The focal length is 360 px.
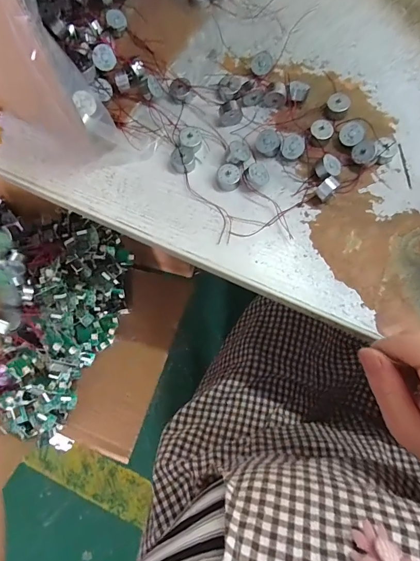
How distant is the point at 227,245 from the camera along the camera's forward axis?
1.148 ft

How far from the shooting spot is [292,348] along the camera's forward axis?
503mm

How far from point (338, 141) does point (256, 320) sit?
0.273 meters

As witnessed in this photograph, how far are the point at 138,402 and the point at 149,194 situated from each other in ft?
0.930

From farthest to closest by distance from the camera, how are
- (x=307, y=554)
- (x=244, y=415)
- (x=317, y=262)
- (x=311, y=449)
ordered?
1. (x=244, y=415)
2. (x=311, y=449)
3. (x=317, y=262)
4. (x=307, y=554)

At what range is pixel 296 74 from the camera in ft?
1.330

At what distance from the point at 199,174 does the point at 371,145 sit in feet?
0.564

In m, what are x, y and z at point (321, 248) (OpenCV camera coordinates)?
(0.108, -0.032, 0.349)

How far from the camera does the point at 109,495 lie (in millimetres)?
889

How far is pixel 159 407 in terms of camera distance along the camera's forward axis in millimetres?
974

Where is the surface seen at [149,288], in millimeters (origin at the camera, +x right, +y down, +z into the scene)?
(-90, 12, 540)

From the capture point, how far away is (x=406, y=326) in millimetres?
325

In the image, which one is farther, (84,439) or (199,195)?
(84,439)

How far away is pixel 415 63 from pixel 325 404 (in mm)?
442

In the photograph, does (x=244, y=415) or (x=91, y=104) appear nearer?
(x=91, y=104)

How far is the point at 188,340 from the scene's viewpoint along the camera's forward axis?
3.397 ft

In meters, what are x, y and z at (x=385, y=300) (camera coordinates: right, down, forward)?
(0.162, 0.019, 0.334)

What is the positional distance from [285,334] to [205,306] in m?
0.556

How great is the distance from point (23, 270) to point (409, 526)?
1.557ft

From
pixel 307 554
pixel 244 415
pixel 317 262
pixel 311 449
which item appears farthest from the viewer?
pixel 244 415

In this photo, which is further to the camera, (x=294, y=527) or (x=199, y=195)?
(x=199, y=195)

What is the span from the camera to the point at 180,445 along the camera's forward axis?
17.43 inches

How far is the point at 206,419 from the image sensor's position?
47.5cm
